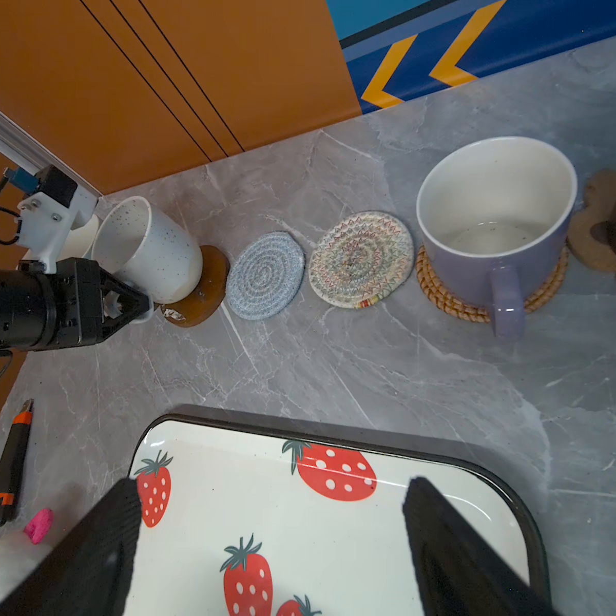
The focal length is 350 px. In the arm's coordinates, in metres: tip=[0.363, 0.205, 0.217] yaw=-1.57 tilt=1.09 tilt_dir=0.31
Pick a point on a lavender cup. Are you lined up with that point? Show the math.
Lavender cup: at (495, 199)
Where the gripper would land if lowered straight down: (413, 509)
Offset right in the picture ≈ 0.108 m
Offset up in the picture ≈ 0.192 m
Picture right, in the arm's axes = (cos(yaw), sin(yaw)) = (cos(-1.57), sin(-1.57)) = (0.001, -1.000)
Picture up, in the arm's axes = (-sin(yaw), cos(yaw)) = (1.000, 0.001)
Move = offset right * picture right + offset up * picture up = 0.108 * (0.001, -1.000) + 0.192 * (1.000, 0.001) = (0.192, -0.108) m
Goal = tip + move = (0.363, 0.205) + (0.192, -0.108) = (0.555, 0.097) m
Length of the move = sqrt(0.192^2 + (-0.108)^2) = 0.220 m
Lined up (within 0.02 m)? 0.220 >= 0.02, so no
